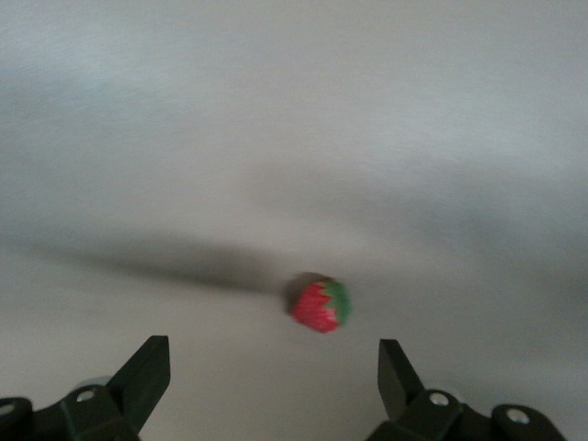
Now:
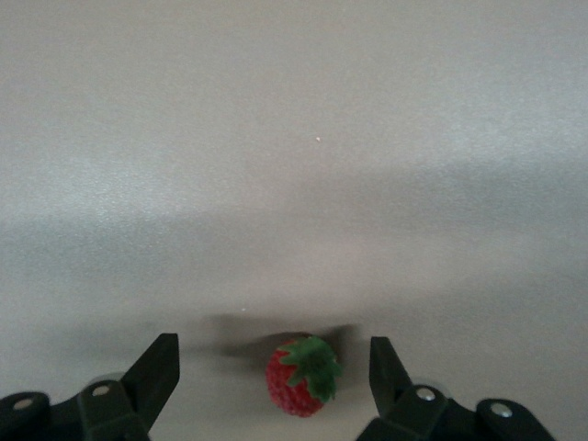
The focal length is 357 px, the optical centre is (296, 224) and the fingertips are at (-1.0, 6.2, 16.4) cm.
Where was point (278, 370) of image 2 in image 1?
[316, 297]
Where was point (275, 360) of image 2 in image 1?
[313, 290]
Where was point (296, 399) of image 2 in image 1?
[325, 318]
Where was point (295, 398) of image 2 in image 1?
[324, 317]
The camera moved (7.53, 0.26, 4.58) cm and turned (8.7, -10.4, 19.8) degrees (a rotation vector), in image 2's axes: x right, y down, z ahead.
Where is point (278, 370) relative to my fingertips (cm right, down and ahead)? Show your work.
Same point in image 1: (316, 297)
Lens distortion: small
Corrected for the turn = (316, 297) rotated by (-8.7, 10.4, -19.8) degrees = (419, 335)
Disparity in x = 419 − 278 = 141 px
Pixels from centre = 419 − 296 = 123 px
Depth = (focal length × move right − pixels from centre × move ahead) / disparity = (357 × 7.53 − 123 × 4.58) / 141 = (2688.21 − 563.34) / 141 = 2124.87 / 141 = 15.1 cm
Right of the camera = (x − centre x) × depth / focal length = (278 − 296) × 15.1 / 357 = -0.8 cm
Down from the camera = (y − centre y) × depth / focal length = (370 − 224) × 15.1 / 357 = 6.2 cm
From the fingertips = (right, down, depth) − fingertips = (-0.8, 6.2, 15.1) − (-1.0, 6.2, 16.4) = (0.2, 0.0, -1.3) cm
If I closed now, would that point be between the fingertips? yes
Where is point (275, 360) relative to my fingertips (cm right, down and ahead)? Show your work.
Same point in image 1: (313, 290)
Lens distortion: small
Corrected for the turn = (313, 290) rotated by (-8.7, 10.4, -19.8) degrees = (413, 328)
Disparity in x = 413 − 275 = 138 px
Pixels from centre = 413 − 296 = 117 px
Depth = (focal length × move right − pixels from centre × move ahead) / disparity = (357 × 7.53 − 117 × 4.58) / 138 = (2688.21 − 535.86) / 138 = 2152.35 / 138 = 15.6 cm
Right of the camera = (x − centre x) × depth / focal length = (275 − 296) × 15.6 / 357 = -0.9 cm
Down from the camera = (y − centre y) × depth / focal length = (360 − 224) × 15.6 / 357 = 5.9 cm
From the fingertips = (right, down, depth) − fingertips = (-0.9, 5.9, 15.6) − (-1.0, 6.2, 16.4) = (0.1, -0.3, -0.8) cm
If I closed now, would that point be between the fingertips? yes
